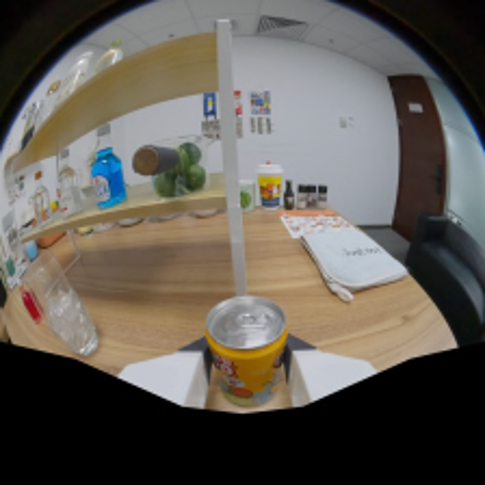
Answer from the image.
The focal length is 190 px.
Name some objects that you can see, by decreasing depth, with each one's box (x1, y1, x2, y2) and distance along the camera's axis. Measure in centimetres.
- small dark bottle: [284, 180, 294, 210], 60.4 cm
- green fruit: [240, 191, 251, 208], 58.2 cm
- white drawstring bag: [301, 227, 407, 301], 29.8 cm
- green fruit: [186, 165, 206, 191], 16.1 cm
- green fruit: [180, 143, 201, 165], 15.2 cm
- green fruit: [154, 173, 175, 197], 15.1 cm
- blue bottle: [91, 123, 126, 208], 14.9 cm
- green fruit: [173, 147, 191, 175], 14.8 cm
- brown cylindrical object: [132, 145, 180, 175], 9.5 cm

